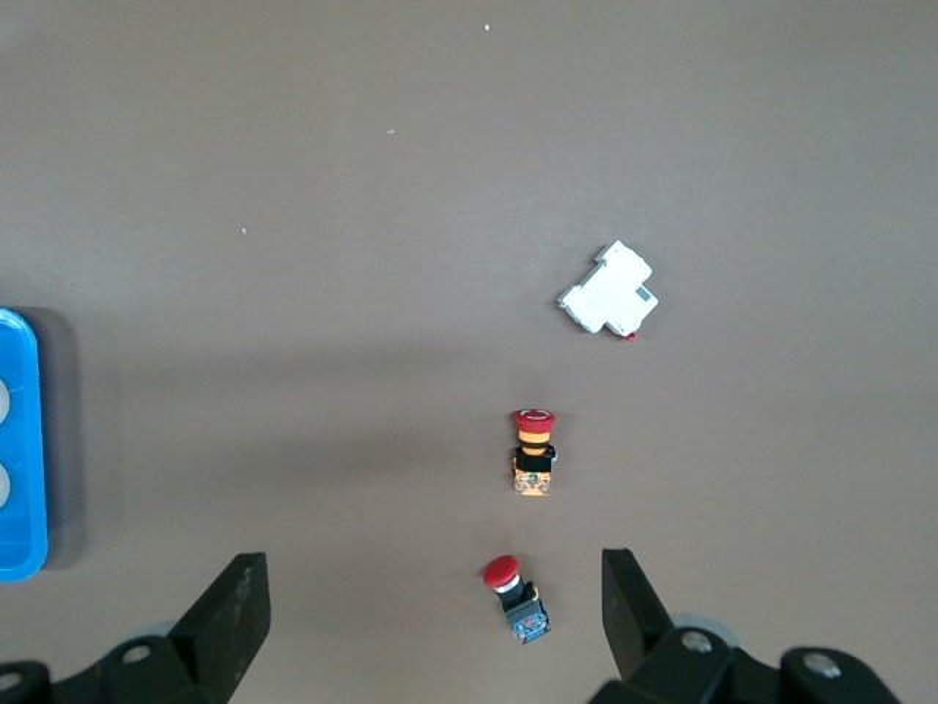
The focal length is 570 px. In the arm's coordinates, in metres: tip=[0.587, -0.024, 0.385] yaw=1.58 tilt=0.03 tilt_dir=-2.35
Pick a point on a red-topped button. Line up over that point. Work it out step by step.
Red-topped button: at (532, 421)
Going straight down, the gripper lands at: (465, 377)
Offset right in the image: about 0.062 m
Offset up in the image: about -0.039 m
Image right, in the arm's axes = (cos(yaw), sin(yaw)) = (cos(1.58), sin(1.58)) = (-0.009, 1.000)
Image up, in the arm's axes = (-sin(yaw), cos(yaw)) = (-1.000, -0.009)
Move = offset right * image right + offset up * image up = 0.062 * (-0.009, 1.000) + (-0.039) * (-1.000, -0.009) = (0.038, 0.062) m
New position = tip + move = (0.587, -0.024) + (0.038, 0.062) = (0.625, 0.038) m
Length of the move = sqrt(0.038^2 + 0.062^2) = 0.073 m
Lined up already (within 0.02 m)? 0.073 >= 0.02, so no
